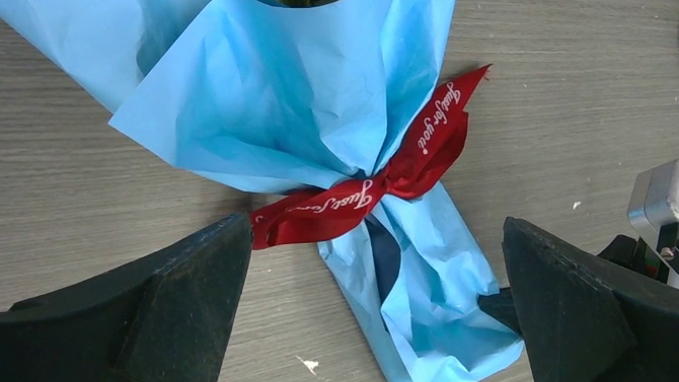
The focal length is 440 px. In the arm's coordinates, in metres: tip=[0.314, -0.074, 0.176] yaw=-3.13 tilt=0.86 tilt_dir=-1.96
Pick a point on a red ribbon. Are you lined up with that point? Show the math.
Red ribbon: pixel (315, 215)
Spot straight below the gripper: (302, 186)
Gap right in the image ≈ 0.007 m
Gap up in the image ≈ -0.016 m
Image right, in the arm's axes = (cos(yaw), sin(yaw)) = (cos(-3.13), sin(-3.13)) = (-1.000, -0.012)
Image up, in the arm's axes = (-sin(yaw), cos(yaw)) = (0.012, -1.000)
Move = gap right × image right + gap up × image up = 0.007 × (-1.000, -0.012) + (-0.016) × (0.012, -1.000) = (-0.007, 0.016) m
Goal = tip + move = (0.314, -0.074) + (-0.007, 0.016) = (0.307, -0.058) m
Length of the move = √((-0.007)² + 0.016²) = 0.017 m
Lined up (within 0.02 m)? 0.017 < 0.02, so yes
